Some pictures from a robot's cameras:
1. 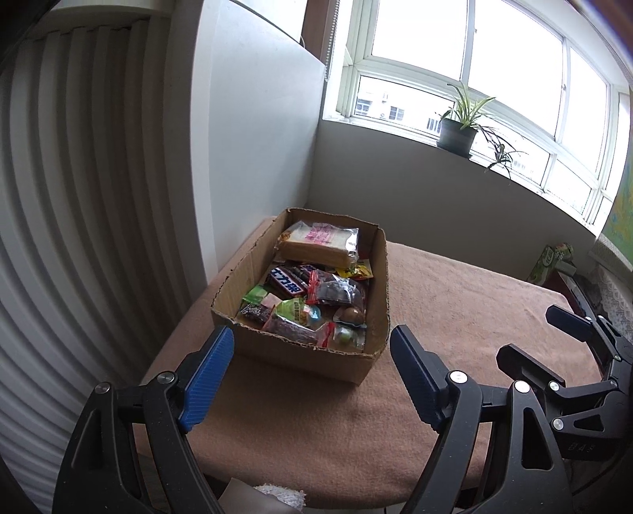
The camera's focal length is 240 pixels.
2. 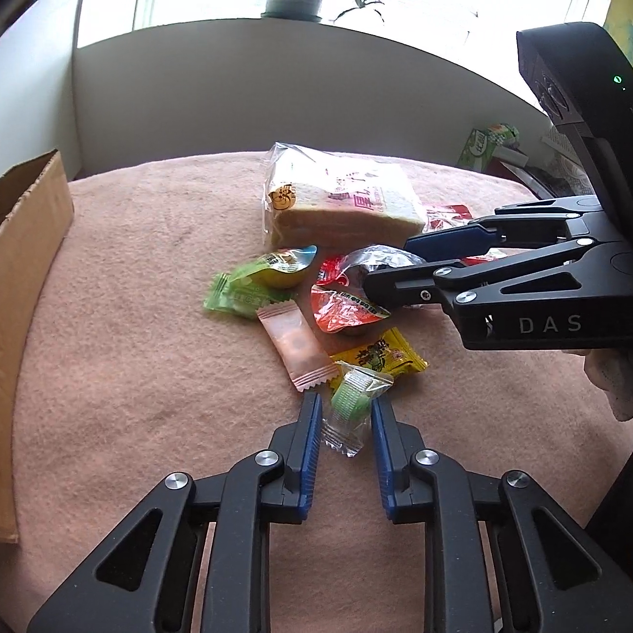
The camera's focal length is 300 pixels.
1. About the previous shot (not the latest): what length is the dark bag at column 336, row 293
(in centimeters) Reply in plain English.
It measures roughly 6.8cm.
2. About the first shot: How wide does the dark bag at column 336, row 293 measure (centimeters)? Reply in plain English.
Approximately 3.8cm.
